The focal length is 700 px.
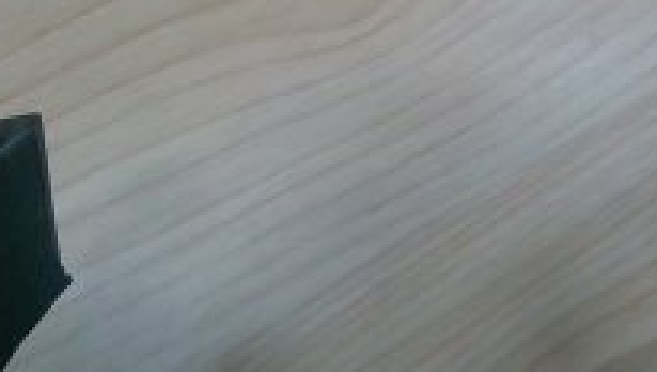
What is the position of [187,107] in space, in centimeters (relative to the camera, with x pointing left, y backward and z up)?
(2.9, -14.5, 1.7)

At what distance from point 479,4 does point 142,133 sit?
7.7 cm

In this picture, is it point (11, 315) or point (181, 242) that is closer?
point (11, 315)

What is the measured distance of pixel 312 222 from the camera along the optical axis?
132 millimetres

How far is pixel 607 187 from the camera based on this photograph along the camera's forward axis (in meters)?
0.129

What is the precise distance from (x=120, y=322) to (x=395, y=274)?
50 mm

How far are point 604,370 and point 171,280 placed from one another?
0.249 ft

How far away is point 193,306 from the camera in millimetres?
127

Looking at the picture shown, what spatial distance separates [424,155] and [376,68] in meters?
0.023

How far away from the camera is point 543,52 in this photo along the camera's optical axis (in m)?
0.143

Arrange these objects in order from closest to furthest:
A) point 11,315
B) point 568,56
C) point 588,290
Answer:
point 11,315, point 588,290, point 568,56

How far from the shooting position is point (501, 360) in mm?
118

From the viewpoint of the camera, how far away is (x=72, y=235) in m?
0.135

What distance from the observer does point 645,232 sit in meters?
0.125

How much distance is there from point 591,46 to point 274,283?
8.1 cm

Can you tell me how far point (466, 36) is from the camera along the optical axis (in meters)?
0.146

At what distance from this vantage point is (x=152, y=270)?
130 millimetres

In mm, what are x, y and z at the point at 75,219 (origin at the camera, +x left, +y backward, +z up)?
(49, -136, -6)

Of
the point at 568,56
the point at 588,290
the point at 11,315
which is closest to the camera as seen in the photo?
the point at 11,315

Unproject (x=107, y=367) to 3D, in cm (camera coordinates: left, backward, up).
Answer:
(3.8, -12.4, -3.1)

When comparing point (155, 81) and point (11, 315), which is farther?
point (155, 81)

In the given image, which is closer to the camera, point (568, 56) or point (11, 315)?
point (11, 315)
